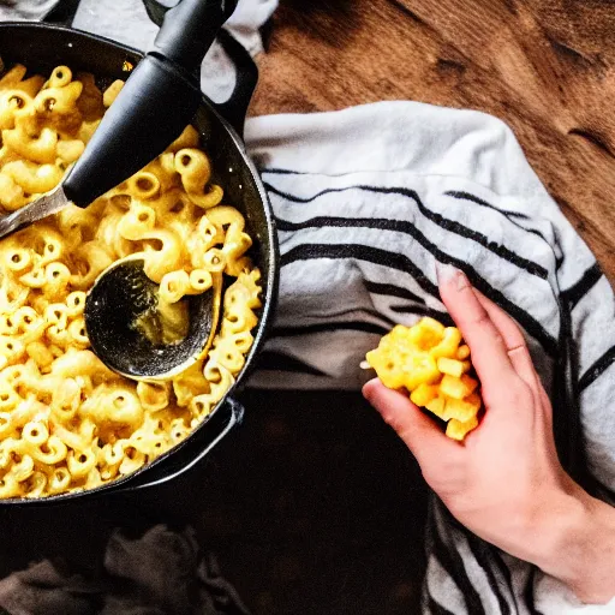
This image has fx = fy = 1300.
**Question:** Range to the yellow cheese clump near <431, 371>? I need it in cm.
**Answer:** I'd say 75.5 centimetres.

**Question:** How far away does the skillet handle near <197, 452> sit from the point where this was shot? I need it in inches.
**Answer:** Roughly 30.0 inches from the viewpoint.

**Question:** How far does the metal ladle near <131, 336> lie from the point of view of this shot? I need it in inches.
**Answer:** About 30.2 inches from the camera.

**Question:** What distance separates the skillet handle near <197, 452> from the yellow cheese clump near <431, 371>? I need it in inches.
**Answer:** roughly 5.7 inches

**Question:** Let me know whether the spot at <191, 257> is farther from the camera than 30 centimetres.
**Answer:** yes

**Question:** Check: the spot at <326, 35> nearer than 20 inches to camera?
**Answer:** no

